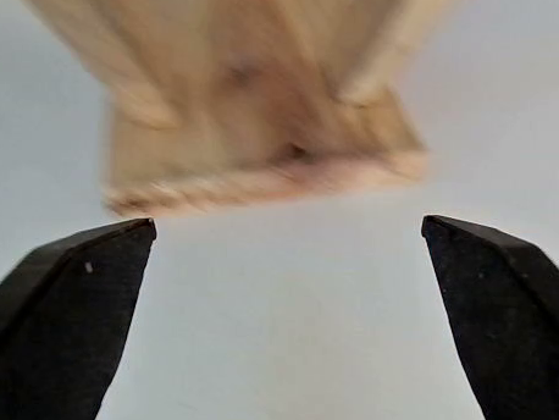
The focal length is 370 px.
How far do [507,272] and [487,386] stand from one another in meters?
0.02

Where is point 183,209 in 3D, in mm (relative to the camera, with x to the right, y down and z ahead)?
(-46, 0, 176)

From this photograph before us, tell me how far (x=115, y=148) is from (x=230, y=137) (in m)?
0.06

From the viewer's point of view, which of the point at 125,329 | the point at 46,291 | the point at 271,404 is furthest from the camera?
the point at 271,404

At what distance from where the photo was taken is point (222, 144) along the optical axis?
178 millimetres

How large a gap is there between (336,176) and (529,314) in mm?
125

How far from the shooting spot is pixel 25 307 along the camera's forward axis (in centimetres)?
5.7

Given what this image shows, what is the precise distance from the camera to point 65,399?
65 mm

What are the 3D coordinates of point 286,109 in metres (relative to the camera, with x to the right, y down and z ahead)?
(0.003, -0.052, 0.190)

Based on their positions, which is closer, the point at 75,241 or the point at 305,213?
the point at 75,241

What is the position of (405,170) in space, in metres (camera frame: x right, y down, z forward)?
(0.065, -0.020, 0.190)

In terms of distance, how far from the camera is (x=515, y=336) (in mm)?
64

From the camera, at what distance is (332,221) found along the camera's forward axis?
0.18 meters

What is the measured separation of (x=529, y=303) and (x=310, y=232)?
4.59 inches

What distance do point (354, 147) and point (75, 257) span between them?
0.14 metres

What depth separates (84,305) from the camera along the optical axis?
0.232 ft

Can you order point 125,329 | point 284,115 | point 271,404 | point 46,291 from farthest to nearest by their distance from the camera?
1. point 284,115
2. point 271,404
3. point 125,329
4. point 46,291

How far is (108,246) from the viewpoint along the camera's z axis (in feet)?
0.26

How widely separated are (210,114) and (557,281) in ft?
0.53

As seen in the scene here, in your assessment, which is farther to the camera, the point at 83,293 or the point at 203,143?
the point at 203,143

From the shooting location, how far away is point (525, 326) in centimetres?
6.2

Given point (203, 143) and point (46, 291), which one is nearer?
point (46, 291)

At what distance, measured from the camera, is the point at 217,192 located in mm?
174
